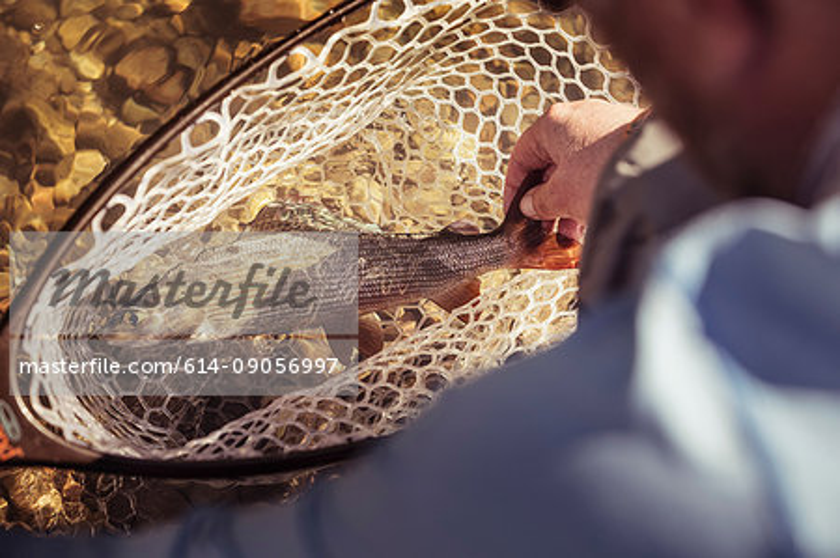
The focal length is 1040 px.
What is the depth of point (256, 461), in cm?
77.8
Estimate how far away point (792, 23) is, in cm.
42.5
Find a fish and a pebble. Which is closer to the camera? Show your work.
Fish: pixel (374, 280), depth ≈ 94.5 cm
Pebble: pixel (51, 129), depth ≈ 70.4 cm
Comparison: 70.4 < 94.5
Closer: pebble
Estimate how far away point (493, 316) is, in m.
0.93
